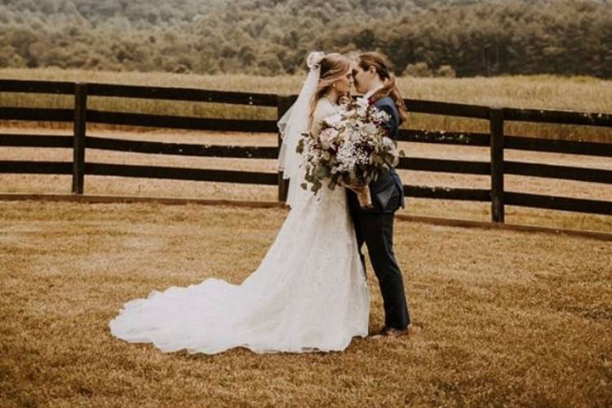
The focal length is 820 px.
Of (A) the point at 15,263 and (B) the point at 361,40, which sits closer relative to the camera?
(A) the point at 15,263

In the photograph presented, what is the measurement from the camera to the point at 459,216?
11266mm

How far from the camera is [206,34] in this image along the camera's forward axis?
163 feet

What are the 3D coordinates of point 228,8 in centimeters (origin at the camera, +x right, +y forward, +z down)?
(-498, 5262, -1250)

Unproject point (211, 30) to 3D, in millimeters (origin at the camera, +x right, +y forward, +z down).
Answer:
(-5702, 49781, -10491)

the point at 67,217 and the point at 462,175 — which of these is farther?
the point at 462,175

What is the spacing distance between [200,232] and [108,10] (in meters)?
49.5

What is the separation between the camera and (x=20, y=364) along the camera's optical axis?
502 cm

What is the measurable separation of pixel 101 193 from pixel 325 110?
7.06 meters

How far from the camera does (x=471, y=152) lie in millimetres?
20734

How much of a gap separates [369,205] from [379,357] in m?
1.03

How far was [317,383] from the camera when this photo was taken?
4.96 m

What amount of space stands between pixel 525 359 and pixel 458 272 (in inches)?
96.3

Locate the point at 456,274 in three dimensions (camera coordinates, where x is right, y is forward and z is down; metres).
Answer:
(1.44, 7.86, 0.67)

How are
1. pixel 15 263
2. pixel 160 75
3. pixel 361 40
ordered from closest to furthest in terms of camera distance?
pixel 15 263 < pixel 160 75 < pixel 361 40

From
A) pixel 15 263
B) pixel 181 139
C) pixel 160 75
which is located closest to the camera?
pixel 15 263

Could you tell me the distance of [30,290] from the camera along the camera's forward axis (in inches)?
263

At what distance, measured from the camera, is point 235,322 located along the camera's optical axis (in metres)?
5.83

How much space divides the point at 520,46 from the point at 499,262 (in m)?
39.2

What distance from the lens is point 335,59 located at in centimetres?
583

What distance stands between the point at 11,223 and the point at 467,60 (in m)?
38.4

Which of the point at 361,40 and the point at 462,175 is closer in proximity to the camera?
the point at 462,175

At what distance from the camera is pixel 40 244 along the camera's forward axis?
848 centimetres
